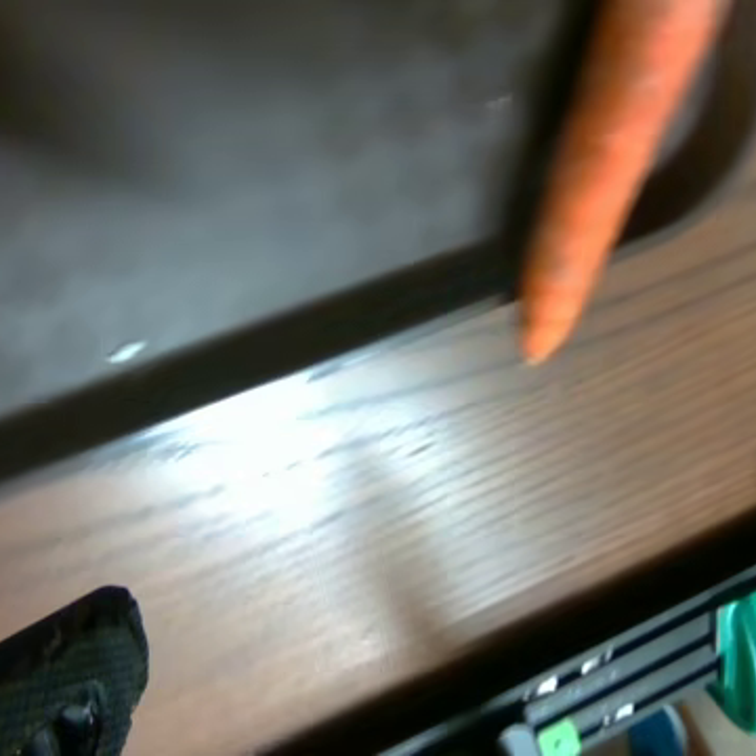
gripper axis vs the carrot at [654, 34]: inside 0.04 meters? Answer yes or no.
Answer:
no
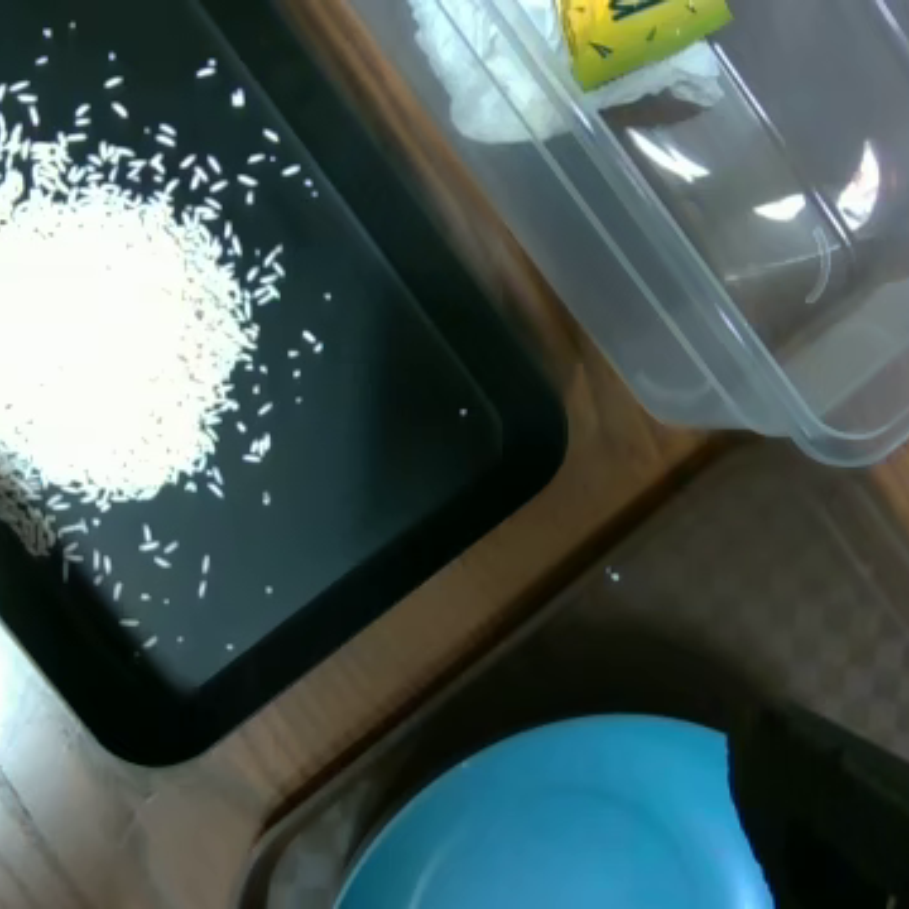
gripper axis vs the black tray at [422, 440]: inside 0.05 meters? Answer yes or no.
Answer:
no
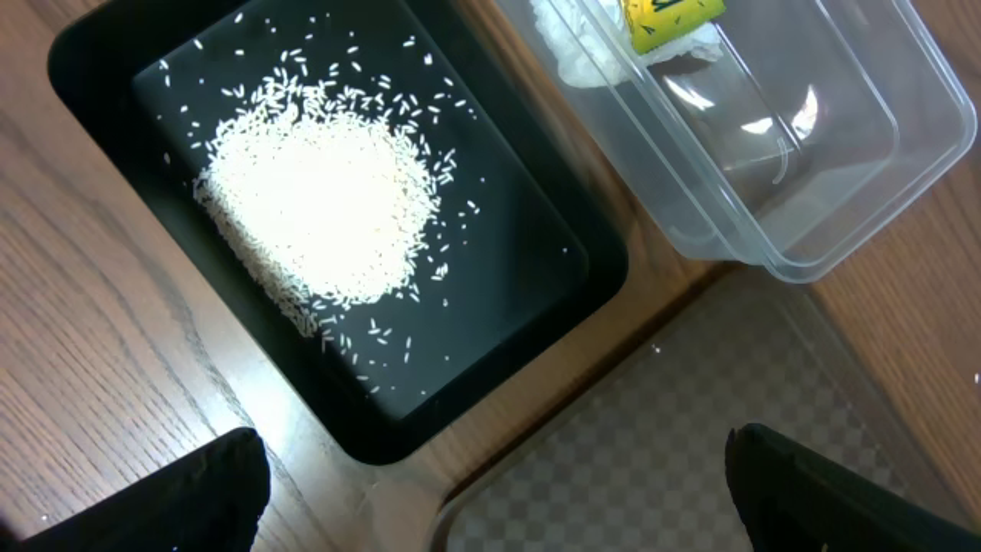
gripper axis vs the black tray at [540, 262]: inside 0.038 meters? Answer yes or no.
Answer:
no
